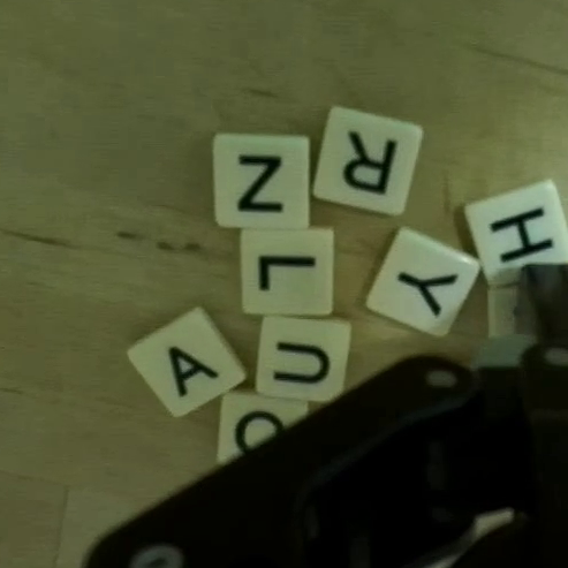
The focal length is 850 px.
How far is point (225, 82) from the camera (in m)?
0.17
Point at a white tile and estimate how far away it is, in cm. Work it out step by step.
Pixel: (372, 144)
Opposite edges: (320, 151), (413, 172)
Apparent span = sqrt((413 - 320)^2 + (172 - 151)^2) = 95 px
Actual span ≈ 1.9 cm
Distance from the camera = focal length * actual span / apparent span = 850 * 1.9 / 95 = 17.0 cm
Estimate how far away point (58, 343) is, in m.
0.18
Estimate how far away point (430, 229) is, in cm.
17.5
